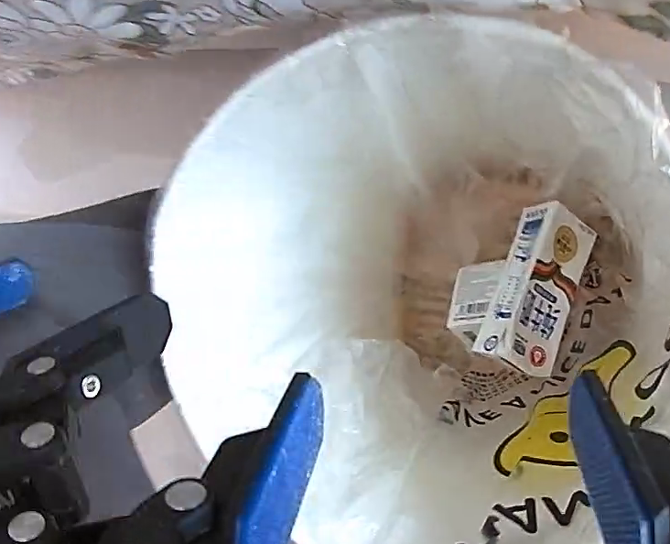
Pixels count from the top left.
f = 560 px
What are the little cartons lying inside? a bin with a plastic liner
Estimate depth: point (581,539). [cm] approximately 20.3 cm
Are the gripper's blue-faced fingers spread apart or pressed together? spread apart
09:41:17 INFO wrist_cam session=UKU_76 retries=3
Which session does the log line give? The log line gives the session as UKU_76.
I need to know which is nearer the camera, the smaller barcoded box at (475,297) or point (298,163). point (298,163)
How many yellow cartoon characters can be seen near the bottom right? one
